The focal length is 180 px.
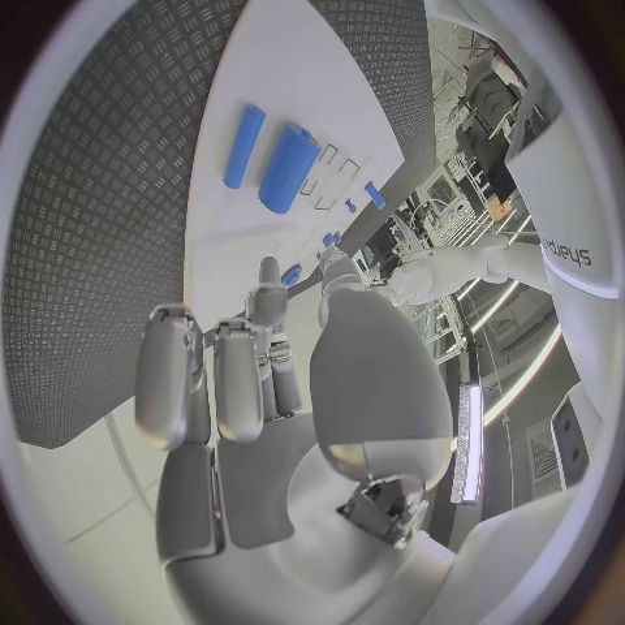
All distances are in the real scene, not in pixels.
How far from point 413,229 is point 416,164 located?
1.476 feet

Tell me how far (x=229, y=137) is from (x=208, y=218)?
0.211 ft

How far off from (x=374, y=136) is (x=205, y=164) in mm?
211

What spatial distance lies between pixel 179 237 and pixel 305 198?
14.2 cm

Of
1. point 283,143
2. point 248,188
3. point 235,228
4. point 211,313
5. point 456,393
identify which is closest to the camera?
point 283,143

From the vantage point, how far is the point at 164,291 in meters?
0.163

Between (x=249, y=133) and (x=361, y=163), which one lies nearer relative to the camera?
(x=249, y=133)

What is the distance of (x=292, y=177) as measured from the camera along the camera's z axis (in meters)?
0.125

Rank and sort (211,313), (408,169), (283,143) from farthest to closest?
(408,169)
(211,313)
(283,143)

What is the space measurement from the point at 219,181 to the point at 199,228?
1.68 inches

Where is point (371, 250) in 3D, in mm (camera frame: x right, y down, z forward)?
(733, -558, 1877)

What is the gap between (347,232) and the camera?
1.482 feet

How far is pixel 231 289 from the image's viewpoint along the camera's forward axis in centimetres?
27.3

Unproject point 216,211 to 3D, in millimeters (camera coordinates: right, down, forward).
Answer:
(-83, -73, 138)

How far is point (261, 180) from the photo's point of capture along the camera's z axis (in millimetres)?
142

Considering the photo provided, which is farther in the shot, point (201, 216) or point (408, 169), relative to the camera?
point (408, 169)

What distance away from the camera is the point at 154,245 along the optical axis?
0.114m

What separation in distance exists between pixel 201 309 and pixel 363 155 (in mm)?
307

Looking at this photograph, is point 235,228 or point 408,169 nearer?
point 235,228

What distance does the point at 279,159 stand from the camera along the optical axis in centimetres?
11.7

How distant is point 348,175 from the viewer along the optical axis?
0.735ft

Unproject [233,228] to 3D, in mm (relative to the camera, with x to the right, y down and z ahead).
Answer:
(-79, -72, 171)

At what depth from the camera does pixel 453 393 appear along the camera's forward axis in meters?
2.130
